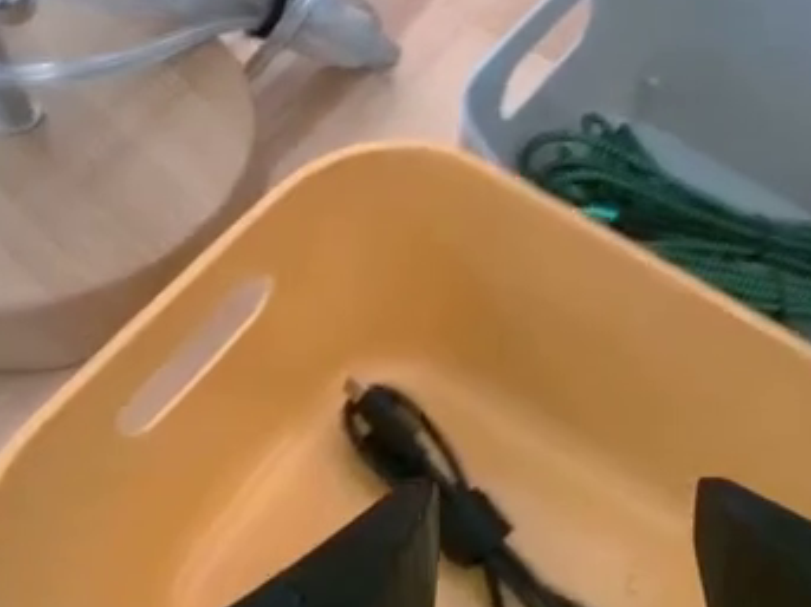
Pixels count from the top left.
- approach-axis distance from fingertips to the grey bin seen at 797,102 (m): 0.195
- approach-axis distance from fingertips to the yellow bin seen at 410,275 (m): 0.112
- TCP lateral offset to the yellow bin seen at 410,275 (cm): 3.6 to the left
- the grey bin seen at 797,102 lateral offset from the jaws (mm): 95 to the right
